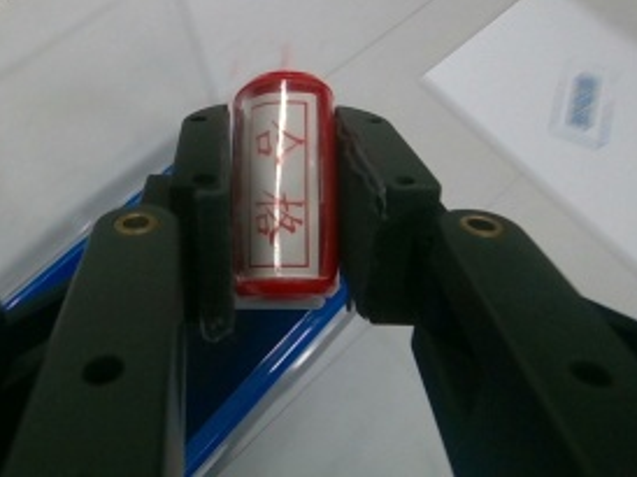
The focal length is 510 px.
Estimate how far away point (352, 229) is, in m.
0.10
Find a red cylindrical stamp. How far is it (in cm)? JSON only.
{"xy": [282, 115], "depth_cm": 10.6}
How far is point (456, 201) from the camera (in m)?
0.22
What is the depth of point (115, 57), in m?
0.23
